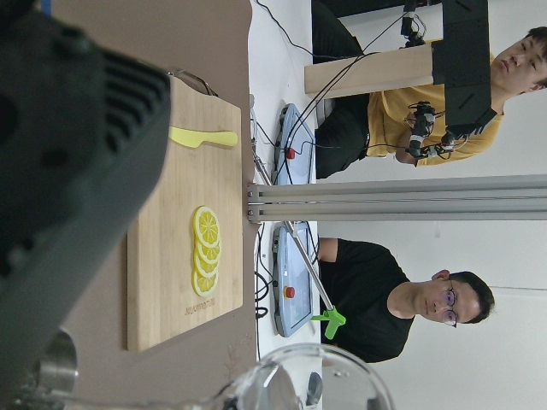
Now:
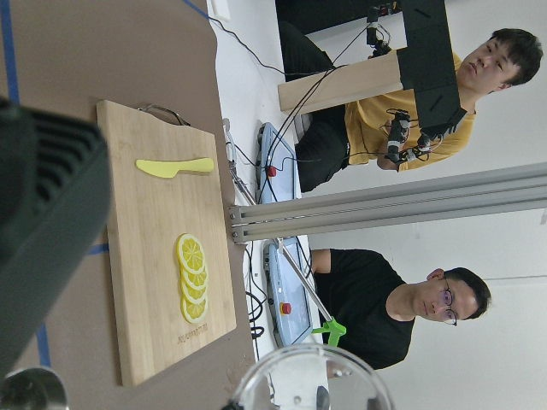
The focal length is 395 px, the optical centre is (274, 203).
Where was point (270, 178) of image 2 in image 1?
[288, 161]
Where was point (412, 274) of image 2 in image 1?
[418, 273]
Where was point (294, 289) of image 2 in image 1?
[299, 275]
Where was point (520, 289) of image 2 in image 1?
[523, 299]
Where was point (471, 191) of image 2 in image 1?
[500, 195]
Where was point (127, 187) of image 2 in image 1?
hidden
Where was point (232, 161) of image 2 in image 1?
[252, 139]
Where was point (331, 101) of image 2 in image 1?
[357, 88]
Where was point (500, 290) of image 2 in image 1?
[505, 299]
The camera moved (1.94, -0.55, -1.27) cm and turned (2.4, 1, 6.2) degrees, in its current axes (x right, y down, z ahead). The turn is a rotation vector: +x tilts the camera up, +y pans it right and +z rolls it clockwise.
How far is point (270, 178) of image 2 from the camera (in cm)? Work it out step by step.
In image 1: (288, 161)
Lens distortion: small
Without the rotation = (288, 161) rotated by (-2.4, -1, -6.2) degrees = (277, 177)
Disparity in x = 277 - 270 = 7 px, too small to triangulate
Estimated depth ~ 109.1 cm
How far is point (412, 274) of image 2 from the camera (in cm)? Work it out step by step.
In image 1: (418, 273)
Lens distortion: small
Without the rotation = (418, 273) rotated by (-2.4, -1, -6.2) degrees = (419, 274)
Disparity in x = 419 - 412 = 7 px, too small to triangulate
Estimated depth ~ 244.7 cm
